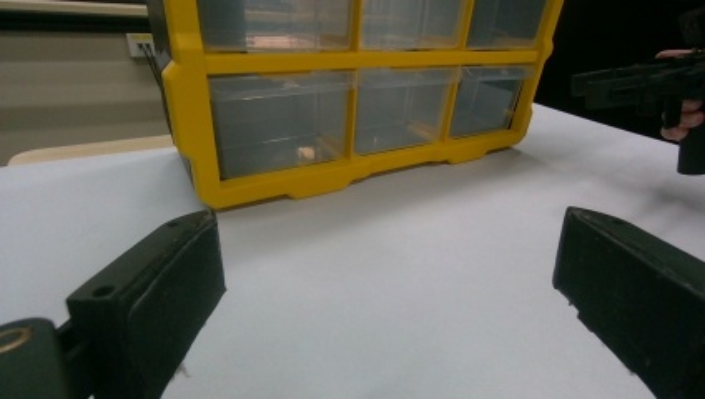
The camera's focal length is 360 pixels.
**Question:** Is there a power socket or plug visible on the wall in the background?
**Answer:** Yes, on the left

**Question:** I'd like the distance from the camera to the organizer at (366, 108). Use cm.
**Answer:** Approximately 33.3 cm

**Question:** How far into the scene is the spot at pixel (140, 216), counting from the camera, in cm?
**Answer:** Approximately 28.1 cm

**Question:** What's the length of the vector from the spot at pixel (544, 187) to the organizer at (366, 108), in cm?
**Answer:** Approximately 20.7 cm

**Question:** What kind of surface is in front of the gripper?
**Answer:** It is a smooth, plain white tabletop.

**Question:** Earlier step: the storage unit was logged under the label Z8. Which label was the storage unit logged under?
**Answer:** Z8

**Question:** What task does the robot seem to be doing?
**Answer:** Possibly reaching toward a drawer cabinet

